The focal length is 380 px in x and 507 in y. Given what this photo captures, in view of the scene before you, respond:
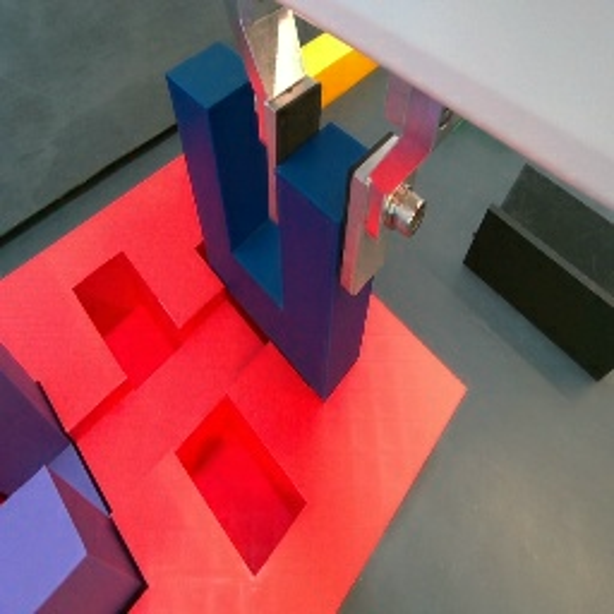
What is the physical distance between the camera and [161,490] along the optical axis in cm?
17.9

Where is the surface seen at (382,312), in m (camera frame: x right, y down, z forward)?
(0.051, 0.002, 0.230)

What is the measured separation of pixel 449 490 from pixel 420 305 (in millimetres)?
109

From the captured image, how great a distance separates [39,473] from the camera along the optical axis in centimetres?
12.6

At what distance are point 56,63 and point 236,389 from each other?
27.6cm

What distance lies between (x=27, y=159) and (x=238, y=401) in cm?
25.4

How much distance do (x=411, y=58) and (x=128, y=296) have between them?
23.5 cm

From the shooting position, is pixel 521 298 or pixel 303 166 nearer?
pixel 303 166

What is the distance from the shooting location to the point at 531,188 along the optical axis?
1.074 feet

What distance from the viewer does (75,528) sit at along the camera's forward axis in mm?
120

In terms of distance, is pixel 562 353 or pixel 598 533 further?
pixel 562 353

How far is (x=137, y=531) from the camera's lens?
0.559 feet

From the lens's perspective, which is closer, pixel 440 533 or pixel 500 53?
pixel 500 53

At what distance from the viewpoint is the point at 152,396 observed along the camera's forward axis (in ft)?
0.685

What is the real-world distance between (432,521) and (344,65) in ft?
1.126

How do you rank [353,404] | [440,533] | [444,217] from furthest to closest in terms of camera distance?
[444,217] → [440,533] → [353,404]

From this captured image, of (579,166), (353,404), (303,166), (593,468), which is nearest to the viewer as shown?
(579,166)

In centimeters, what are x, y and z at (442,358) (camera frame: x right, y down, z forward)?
(10.7, 2.7, 28.1)

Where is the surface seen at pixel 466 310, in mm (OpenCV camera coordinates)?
(135, 1, 302)

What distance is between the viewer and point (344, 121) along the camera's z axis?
1.318ft

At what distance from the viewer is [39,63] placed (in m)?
0.306

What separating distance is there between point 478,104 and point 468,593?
22.0 cm

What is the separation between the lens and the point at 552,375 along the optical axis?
0.918 ft
